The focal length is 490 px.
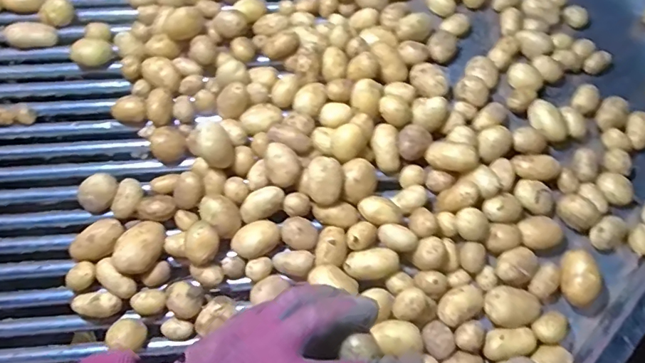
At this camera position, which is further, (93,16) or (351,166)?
(93,16)

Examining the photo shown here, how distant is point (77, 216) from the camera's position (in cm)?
58.3

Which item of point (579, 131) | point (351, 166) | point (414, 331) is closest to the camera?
point (414, 331)

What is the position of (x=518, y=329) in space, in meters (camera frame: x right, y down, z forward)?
(0.207, 0.157, 0.513)

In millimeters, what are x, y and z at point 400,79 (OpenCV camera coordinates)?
(103, -135, 643)

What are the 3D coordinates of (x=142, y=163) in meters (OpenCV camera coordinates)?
(-0.227, -0.023, 0.613)

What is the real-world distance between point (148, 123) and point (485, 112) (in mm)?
433

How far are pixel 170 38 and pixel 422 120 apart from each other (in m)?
0.348

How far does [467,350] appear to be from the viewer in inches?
19.72

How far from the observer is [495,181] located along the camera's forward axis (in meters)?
0.558

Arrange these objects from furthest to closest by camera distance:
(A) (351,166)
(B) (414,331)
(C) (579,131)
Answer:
(C) (579,131), (A) (351,166), (B) (414,331)

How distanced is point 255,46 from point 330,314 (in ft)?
1.433

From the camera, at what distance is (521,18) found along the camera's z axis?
0.696 m

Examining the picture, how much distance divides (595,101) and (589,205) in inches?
6.52

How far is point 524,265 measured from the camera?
1.750ft

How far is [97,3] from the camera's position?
2.283 ft

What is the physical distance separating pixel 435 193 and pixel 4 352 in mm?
512

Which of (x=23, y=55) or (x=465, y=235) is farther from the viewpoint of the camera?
(x=23, y=55)

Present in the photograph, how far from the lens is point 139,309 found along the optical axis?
522mm

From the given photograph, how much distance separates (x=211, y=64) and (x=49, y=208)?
26.6 centimetres

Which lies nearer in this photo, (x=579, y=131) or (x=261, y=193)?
(x=261, y=193)

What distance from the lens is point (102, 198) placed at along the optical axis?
1.847 ft

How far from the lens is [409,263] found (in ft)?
1.818
